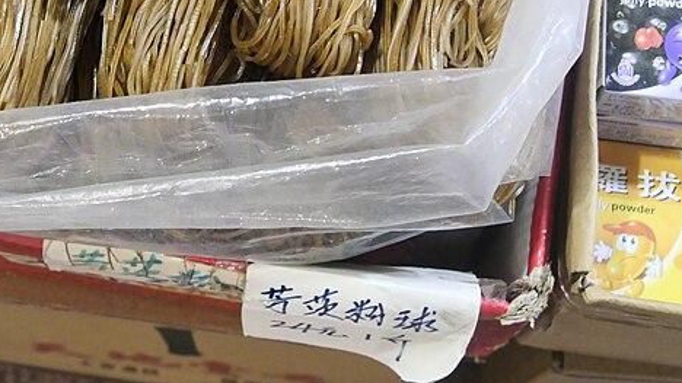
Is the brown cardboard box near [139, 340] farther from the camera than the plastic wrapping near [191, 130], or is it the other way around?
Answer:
The brown cardboard box.
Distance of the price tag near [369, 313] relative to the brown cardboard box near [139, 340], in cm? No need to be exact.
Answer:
25 cm.
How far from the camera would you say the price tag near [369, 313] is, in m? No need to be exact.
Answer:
0.87 m.
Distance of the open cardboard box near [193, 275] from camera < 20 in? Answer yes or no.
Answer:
No.
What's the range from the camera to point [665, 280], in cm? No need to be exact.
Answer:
93 cm.
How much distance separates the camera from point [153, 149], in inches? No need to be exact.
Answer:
33 in.
